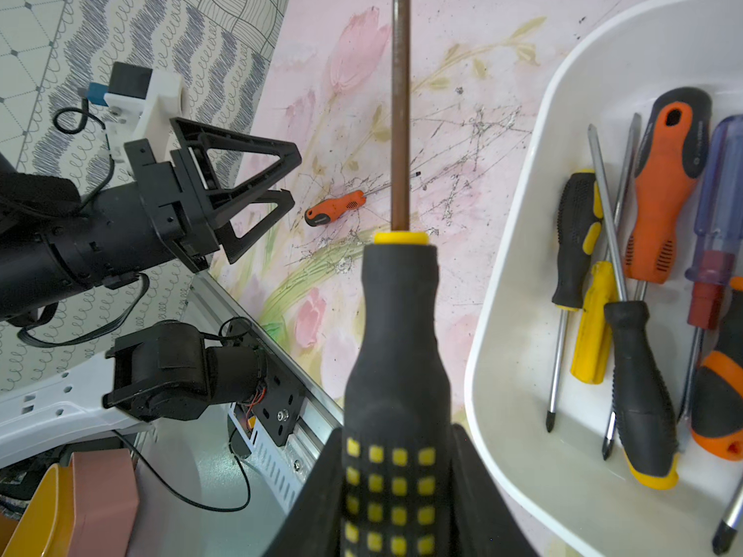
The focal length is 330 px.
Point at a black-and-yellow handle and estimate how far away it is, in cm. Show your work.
Pixel: (396, 455)
Endpoints: (345, 393), (450, 396)
Size in the image = sqrt((450 - 345)**2 + (396 - 393)**2) = 105 px
Physical size ~ 2.2 cm
Depth = focal length * physical size / size in the image = 330 * 2.2 / 105 = 6.9 cm
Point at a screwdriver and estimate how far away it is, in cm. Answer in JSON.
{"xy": [731, 399], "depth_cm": 15.2}
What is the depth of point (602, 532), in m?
0.16
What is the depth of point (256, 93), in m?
0.64
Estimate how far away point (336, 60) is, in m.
0.46
